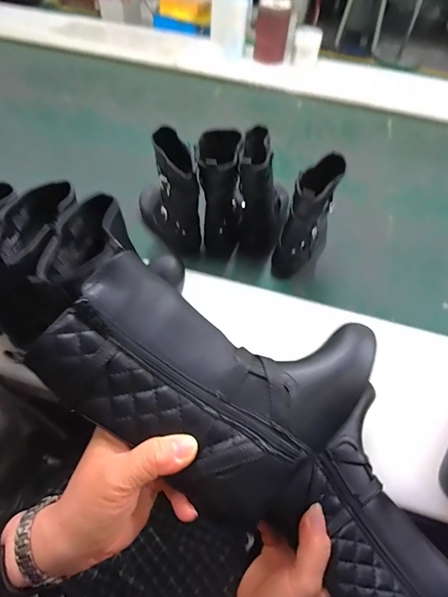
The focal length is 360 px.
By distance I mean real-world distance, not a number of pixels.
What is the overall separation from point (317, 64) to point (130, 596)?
140.4cm

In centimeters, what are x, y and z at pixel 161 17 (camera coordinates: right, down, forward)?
(-22.0, -98.1, 125.3)

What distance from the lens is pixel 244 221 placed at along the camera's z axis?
0.641 meters

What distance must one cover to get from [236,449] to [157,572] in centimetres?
34.2

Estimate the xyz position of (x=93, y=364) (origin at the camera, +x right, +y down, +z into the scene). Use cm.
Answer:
(-8.8, 4.5, 24.1)

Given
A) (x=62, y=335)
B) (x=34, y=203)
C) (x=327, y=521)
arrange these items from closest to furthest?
(x=62, y=335)
(x=327, y=521)
(x=34, y=203)

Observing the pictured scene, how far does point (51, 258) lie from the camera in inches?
12.48

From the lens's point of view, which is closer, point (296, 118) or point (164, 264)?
point (164, 264)

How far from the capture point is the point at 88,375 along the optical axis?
0.242 metres

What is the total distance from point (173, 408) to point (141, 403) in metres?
0.022

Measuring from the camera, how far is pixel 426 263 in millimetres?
723

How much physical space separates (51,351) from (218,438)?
12.7 centimetres

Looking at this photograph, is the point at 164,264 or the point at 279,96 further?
the point at 279,96

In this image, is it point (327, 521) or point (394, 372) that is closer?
point (327, 521)

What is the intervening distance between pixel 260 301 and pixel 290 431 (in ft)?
1.067

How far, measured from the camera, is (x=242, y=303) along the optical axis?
21.99 inches

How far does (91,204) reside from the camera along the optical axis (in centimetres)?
35.5

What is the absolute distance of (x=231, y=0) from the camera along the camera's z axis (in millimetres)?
1137

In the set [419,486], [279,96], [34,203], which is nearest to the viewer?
[34,203]

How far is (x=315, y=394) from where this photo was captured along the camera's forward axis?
0.259 m

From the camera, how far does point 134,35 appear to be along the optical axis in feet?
4.191

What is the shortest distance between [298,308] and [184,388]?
1.098 feet

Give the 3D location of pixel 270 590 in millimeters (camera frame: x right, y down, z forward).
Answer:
(38, 241, 294)
